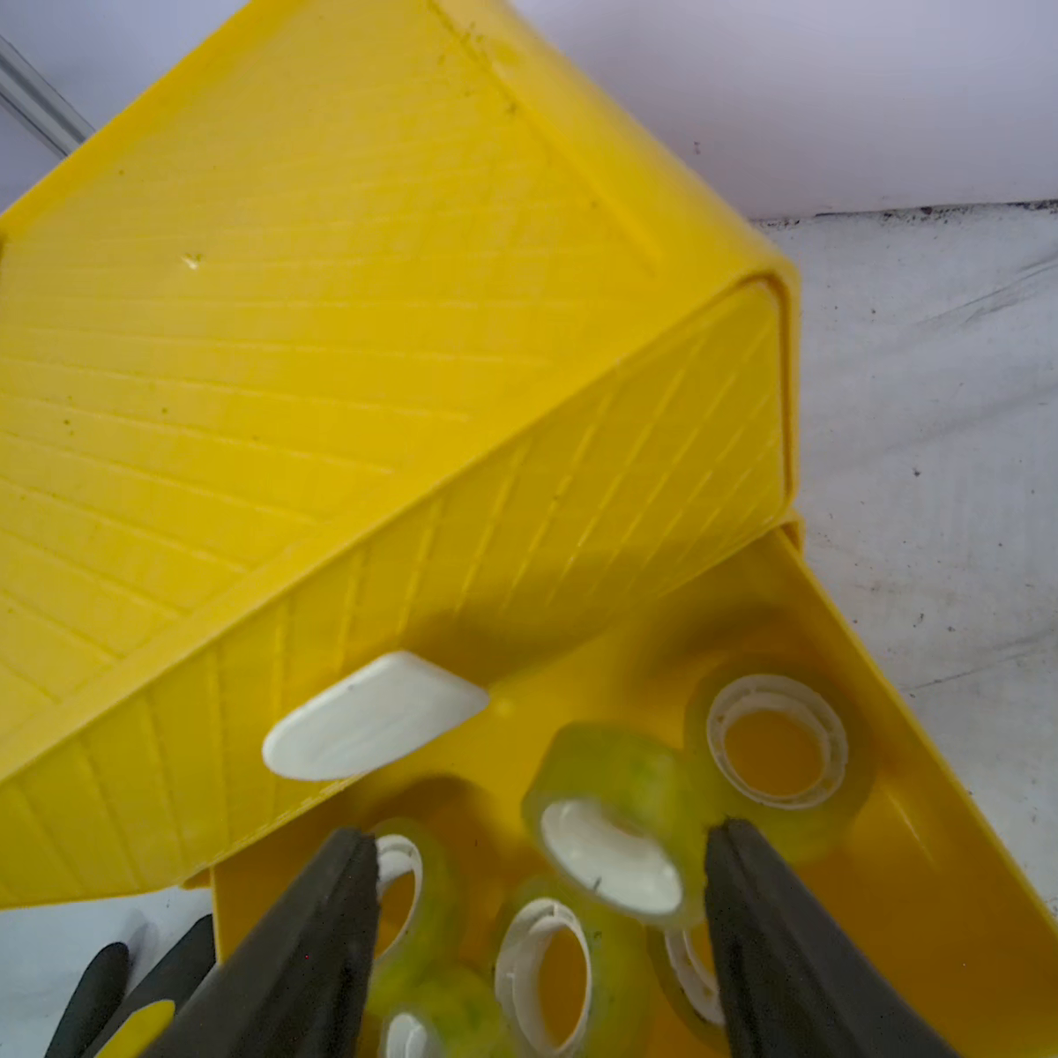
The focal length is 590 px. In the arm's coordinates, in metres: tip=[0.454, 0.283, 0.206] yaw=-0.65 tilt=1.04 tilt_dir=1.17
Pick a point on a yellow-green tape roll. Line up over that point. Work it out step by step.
Yellow-green tape roll: pixel (612, 806)
Where the gripper would land: (613, 863)
Offset right in the picture ≈ 0.001 m
Offset up in the picture ≈ 0.011 m
Picture right, in the arm's axes = (cos(yaw), sin(yaw)) = (cos(-0.65), sin(-0.65)) = (0.796, -0.605)
Picture up, in the arm's axes = (-sin(yaw), cos(yaw)) = (0.605, 0.796)
Move = offset right × picture right + offset up × picture up = 0.001 × (0.796, -0.605) + 0.011 × (0.605, 0.796) = (0.007, 0.008) m
New position = tip + move = (0.454, 0.283) + (0.007, 0.008) = (0.461, 0.291) m
Length of the move = √(0.007² + 0.008²) = 0.011 m
Lined up before the move (within 0.02 m)? 0.011 < 0.02, so yes
